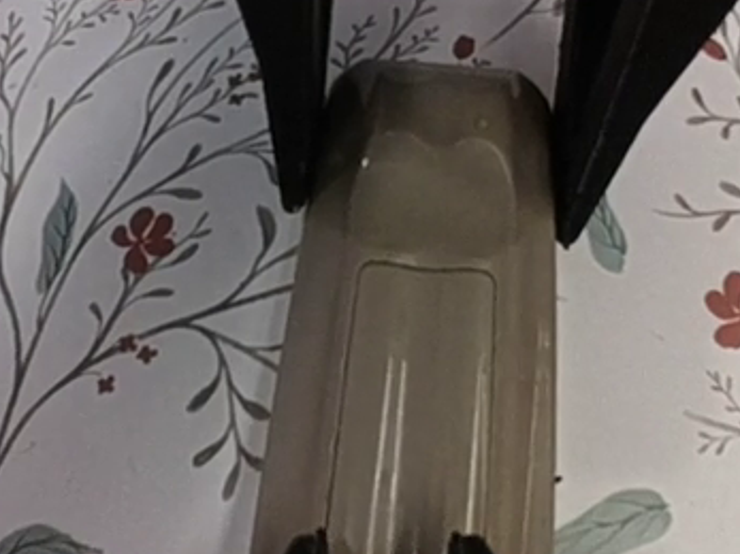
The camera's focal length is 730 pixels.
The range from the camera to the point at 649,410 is 14 centimetres.
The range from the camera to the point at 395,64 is 15 centimetres.
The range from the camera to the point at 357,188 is 13 centimetres.
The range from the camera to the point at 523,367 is 12 centimetres.
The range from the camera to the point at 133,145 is 17 centimetres.
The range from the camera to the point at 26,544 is 13 centimetres.
